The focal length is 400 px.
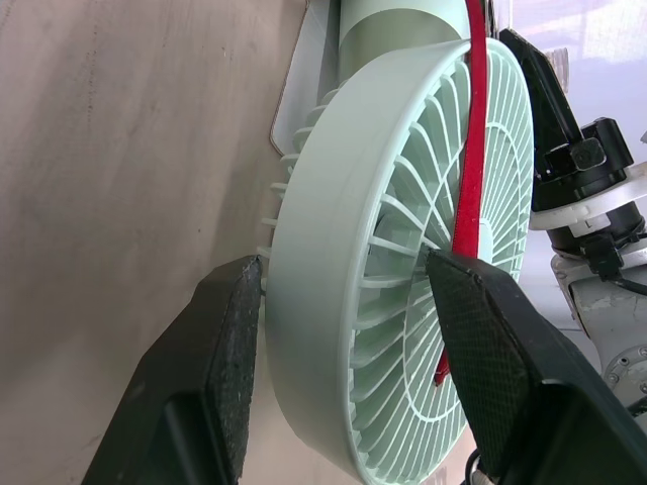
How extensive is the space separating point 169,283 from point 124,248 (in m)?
0.017

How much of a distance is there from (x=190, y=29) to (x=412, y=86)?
77 millimetres

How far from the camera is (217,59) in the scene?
0.433 ft

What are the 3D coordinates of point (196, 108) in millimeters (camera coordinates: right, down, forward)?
(-40, -42, 124)

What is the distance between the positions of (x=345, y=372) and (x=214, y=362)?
29mm

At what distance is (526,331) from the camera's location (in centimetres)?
6.3

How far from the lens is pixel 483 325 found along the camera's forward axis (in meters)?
0.069

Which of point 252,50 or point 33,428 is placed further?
point 252,50

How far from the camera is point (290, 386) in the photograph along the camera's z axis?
9.4cm

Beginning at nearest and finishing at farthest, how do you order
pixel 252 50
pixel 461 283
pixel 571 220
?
pixel 461 283 → pixel 252 50 → pixel 571 220

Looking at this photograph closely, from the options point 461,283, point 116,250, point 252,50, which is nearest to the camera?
point 461,283

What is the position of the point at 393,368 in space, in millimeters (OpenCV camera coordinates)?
(19, 35, 111)

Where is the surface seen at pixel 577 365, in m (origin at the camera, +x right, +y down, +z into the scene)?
(0.038, 0.019, 0.060)

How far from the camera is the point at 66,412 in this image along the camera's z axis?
91mm

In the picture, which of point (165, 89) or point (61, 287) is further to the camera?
point (165, 89)

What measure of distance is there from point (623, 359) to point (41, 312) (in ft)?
0.945

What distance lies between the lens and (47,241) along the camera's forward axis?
0.285 ft

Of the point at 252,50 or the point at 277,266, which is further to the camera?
the point at 252,50

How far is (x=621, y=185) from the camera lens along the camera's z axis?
19.7cm

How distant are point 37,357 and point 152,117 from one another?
0.215 feet

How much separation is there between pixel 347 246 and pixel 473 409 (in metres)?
0.039

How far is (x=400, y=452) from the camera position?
0.369 feet

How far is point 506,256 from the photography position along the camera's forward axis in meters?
0.185
